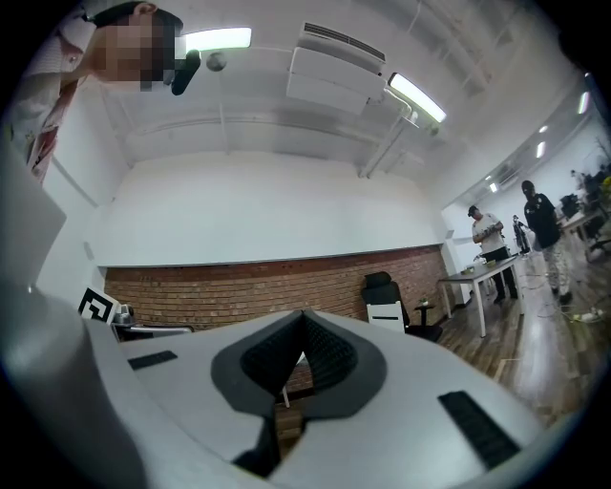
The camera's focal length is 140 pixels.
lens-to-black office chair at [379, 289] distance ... 1489 millimetres.
